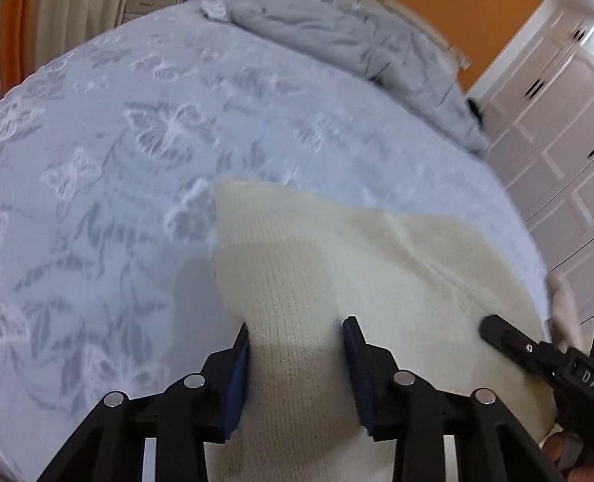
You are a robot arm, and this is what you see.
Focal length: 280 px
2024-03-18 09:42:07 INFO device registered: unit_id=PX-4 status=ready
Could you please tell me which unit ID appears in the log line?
PX-4
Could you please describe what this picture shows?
A black gripper holds up a cream-coloured cloth over a bed with a pale, patterned cover, with white cupboard doors and an orange wall in the background.
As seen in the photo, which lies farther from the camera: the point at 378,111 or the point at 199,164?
Farther: the point at 378,111
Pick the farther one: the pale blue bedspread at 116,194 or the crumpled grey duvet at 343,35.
I think the crumpled grey duvet.
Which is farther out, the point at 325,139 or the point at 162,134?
The farther one is the point at 325,139.
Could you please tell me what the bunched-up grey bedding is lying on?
The bed
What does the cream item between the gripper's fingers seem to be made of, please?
Woven fabric
